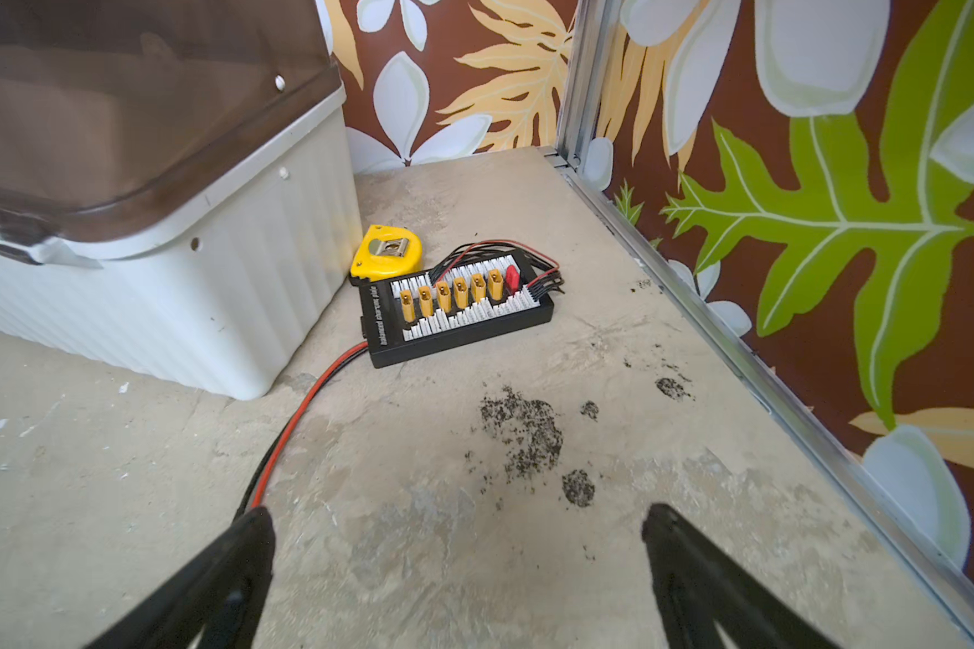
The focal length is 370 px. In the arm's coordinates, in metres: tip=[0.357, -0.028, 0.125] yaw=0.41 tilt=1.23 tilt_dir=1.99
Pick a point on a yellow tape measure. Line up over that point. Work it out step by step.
Yellow tape measure: pixel (385, 252)
Where the gripper would land: (463, 606)
Error right in the picture ≈ -0.058 m
Error up in the picture ≈ 0.219 m
Picture right, in the arm's axes = (cos(yaw), sin(yaw)) = (cos(0.41), sin(0.41)) = (0.917, 0.399)
Picture up, in the arm's axes = (-sin(yaw), cos(yaw)) = (-0.399, 0.917)
Move = error right × picture right + error up × picture up = -0.058 × (0.917, 0.399) + 0.219 × (-0.399, 0.917) = (-0.141, 0.178) m
New position = tip + move = (0.357, -0.028) + (-0.141, 0.178) = (0.216, 0.150) m
Length of the move = √((-0.141)² + 0.178²) = 0.227 m
Lined up to begin with (within 0.02 m)? 0.227 ≥ 0.02, so no
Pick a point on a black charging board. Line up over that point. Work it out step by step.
Black charging board: pixel (456, 313)
Where the gripper would land: (463, 606)
Error right in the picture ≈ -0.001 m
Error up in the picture ≈ 0.161 m
Picture right, in the arm's axes = (cos(yaw), sin(yaw)) = (cos(0.41), sin(0.41)) = (0.917, 0.399)
Picture up, in the arm's axes = (-sin(yaw), cos(yaw)) = (-0.399, 0.917)
Move = error right × picture right + error up × picture up = -0.001 × (0.917, 0.399) + 0.161 × (-0.399, 0.917) = (-0.065, 0.147) m
New position = tip + move = (0.357, -0.028) + (-0.065, 0.147) = (0.292, 0.119) m
Length of the move = √((-0.065)² + 0.147²) = 0.161 m
Lined up to begin with (within 0.02 m)? 0.161 ≥ 0.02, so no
